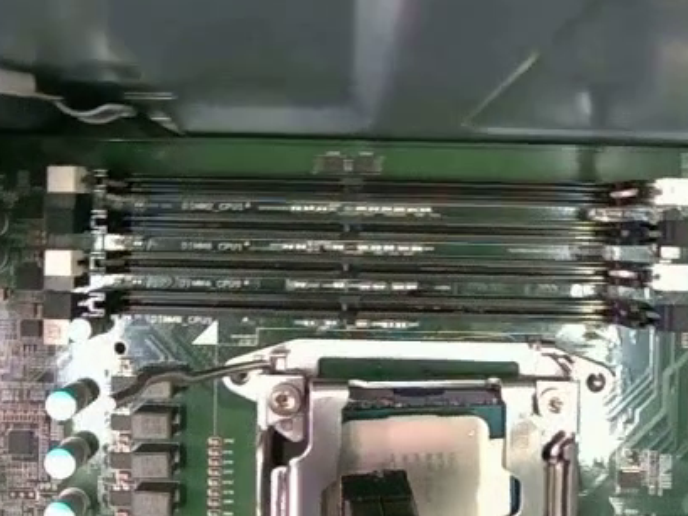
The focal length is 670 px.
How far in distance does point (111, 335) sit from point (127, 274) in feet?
0.056

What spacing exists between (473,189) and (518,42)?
0.078 metres

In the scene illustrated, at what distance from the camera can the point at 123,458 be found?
6.93 inches

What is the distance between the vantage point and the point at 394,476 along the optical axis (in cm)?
15.7

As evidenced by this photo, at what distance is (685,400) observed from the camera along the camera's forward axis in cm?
17.8

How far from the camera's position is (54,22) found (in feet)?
0.325

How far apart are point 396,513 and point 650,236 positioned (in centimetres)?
9.1

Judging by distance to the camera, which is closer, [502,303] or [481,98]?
[481,98]

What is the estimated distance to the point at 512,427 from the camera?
0.563 ft

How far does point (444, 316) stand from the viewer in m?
0.176

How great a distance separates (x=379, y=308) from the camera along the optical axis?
17.6 centimetres

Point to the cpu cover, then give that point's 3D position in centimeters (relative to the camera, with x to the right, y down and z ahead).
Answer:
(301, 456), at (-1.1, 5.0, 16.9)

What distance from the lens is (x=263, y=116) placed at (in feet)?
0.529

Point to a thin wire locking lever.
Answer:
(216, 373)

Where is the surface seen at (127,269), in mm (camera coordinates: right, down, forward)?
(-57, 3, 174)

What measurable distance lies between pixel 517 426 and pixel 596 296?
39 millimetres

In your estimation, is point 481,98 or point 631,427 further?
point 631,427

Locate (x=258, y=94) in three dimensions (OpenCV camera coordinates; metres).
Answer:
(-0.018, -0.035, 0.142)

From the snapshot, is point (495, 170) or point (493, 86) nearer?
point (493, 86)
